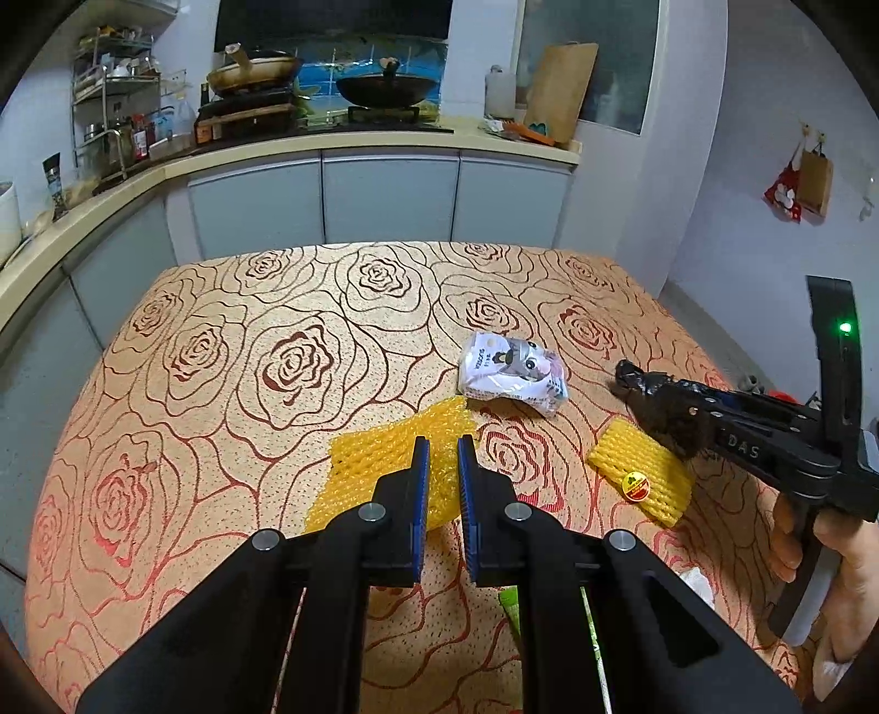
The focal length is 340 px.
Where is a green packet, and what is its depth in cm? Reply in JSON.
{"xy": [508, 596], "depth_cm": 13.3}
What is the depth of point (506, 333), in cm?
28.7
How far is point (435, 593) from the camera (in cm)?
13.6
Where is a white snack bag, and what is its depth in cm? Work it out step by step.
Pixel: (495, 365)
Opposite edges: (460, 359), (566, 385)
Size in the image = √((566 − 460)² + (385 − 359)²) = 109 px
True size ≈ 7.2 cm
Distance from the camera = focal length × true size / size in the image = 340 × 7.2 / 109 = 22.5 cm
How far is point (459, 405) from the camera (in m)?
0.139
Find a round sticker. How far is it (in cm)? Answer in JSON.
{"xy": [636, 484], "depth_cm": 17.3}
